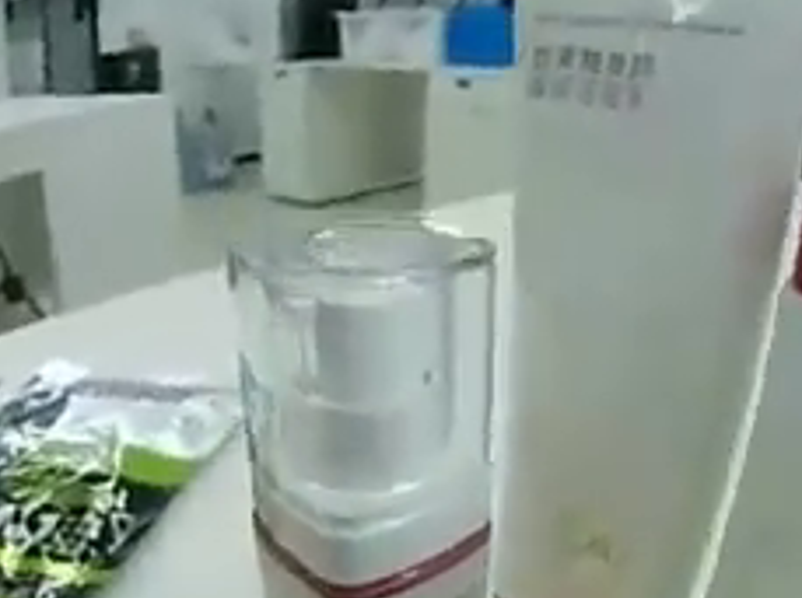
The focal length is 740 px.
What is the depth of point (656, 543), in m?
0.119
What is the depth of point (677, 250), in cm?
10.0
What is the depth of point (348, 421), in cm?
8.8
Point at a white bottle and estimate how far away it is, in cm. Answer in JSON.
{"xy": [365, 319], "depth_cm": 8.3}
